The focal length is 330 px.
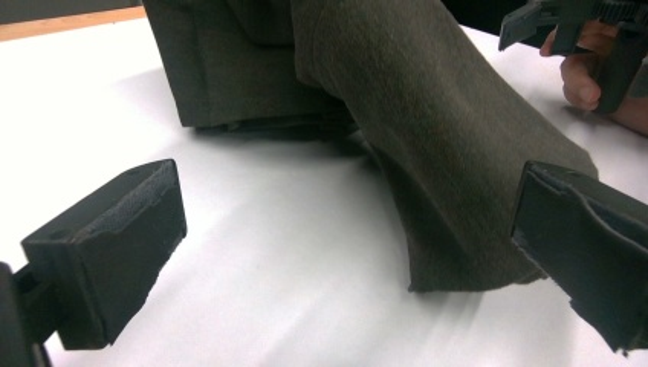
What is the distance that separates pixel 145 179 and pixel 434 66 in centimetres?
10.4

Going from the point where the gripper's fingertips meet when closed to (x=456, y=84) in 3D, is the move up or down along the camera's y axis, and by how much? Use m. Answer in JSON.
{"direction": "up", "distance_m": 0.041}

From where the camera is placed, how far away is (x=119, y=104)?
9.45 inches

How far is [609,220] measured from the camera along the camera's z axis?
6.2 cm

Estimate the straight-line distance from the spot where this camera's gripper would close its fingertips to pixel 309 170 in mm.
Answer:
106

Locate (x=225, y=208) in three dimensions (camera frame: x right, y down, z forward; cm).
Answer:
(-5.4, 1.4, 18.1)

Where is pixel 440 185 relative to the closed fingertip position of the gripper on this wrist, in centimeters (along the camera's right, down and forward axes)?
(3.6, -0.1, 1.7)

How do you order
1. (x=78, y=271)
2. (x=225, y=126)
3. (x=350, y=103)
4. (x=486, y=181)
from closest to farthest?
(x=78, y=271) < (x=486, y=181) < (x=350, y=103) < (x=225, y=126)

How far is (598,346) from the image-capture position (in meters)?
0.15

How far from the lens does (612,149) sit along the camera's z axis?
0.29 m

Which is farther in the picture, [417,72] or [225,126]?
[225,126]

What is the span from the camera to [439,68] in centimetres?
12.5

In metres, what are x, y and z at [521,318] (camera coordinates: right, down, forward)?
(0.093, 0.064, 0.156)

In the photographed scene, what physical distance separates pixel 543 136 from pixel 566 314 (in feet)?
0.29

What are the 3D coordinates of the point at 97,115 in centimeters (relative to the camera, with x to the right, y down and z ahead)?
(-15.7, -4.7, 22.7)

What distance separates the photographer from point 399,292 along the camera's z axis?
6.19 inches

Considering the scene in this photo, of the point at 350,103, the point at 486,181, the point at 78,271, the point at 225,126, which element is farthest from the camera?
the point at 225,126

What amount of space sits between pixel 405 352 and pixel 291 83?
0.494 feet

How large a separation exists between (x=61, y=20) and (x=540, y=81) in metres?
0.56

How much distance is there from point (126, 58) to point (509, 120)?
31.0 cm

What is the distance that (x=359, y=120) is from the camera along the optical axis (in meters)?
0.15

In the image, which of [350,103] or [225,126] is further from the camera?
[225,126]

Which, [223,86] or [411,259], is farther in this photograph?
[223,86]

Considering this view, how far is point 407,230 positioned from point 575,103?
269mm

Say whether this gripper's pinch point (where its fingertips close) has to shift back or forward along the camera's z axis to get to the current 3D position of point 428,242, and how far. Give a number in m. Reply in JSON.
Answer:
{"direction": "forward", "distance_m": 0.045}

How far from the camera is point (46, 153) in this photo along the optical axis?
0.19m

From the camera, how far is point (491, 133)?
0.13 meters
